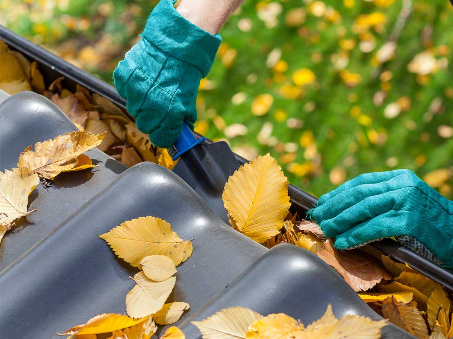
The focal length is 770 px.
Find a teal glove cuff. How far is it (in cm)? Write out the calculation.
Pixel: (180, 36)
Edges: (151, 11), (213, 63)
Span in pixels = sqrt((213 - 151)^2 + (63 - 11)^2) = 81 px
Actual span ≈ 9.9 cm
Depth = focal length * actual span / span in pixels = 770 * 9.9 / 81 = 94.1 cm
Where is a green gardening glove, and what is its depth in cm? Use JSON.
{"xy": [407, 221], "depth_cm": 83.7}
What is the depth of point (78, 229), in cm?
77.3
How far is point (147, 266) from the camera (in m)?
0.77
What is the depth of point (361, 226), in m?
0.83
